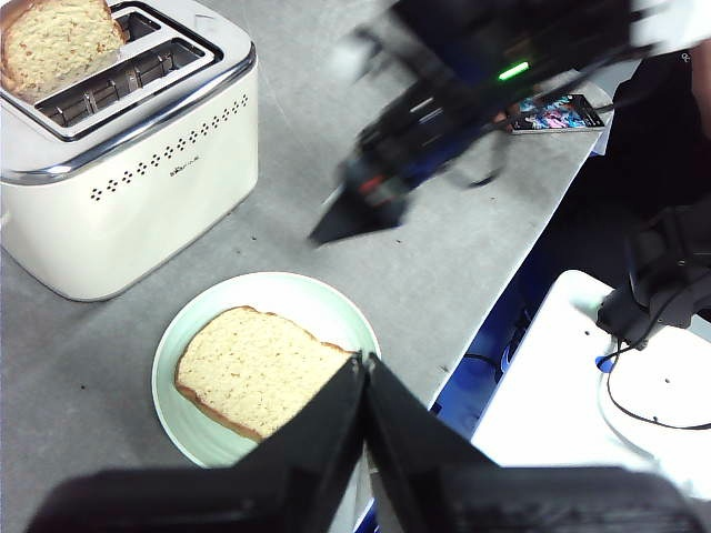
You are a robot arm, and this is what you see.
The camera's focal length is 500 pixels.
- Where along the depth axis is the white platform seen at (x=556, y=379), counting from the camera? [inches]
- 20.3 in
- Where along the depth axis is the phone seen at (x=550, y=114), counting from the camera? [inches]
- 30.6 in
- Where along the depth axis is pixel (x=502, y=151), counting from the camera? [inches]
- 28.1 in
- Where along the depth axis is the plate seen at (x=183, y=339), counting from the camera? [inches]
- 18.1 in
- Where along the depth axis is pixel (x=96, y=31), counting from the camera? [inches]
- 16.4 in
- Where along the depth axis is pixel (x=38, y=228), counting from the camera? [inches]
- 14.9 in
